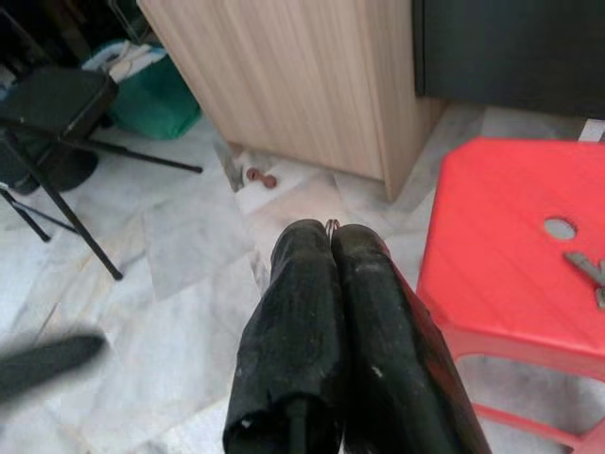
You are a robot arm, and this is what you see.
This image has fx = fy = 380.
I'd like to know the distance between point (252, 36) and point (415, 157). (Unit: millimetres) 525 mm
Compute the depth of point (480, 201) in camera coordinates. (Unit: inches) 17.7 in
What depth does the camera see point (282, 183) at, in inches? 45.9 in
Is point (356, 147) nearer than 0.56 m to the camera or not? no
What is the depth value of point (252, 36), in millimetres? 770 mm
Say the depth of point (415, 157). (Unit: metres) 1.032 m
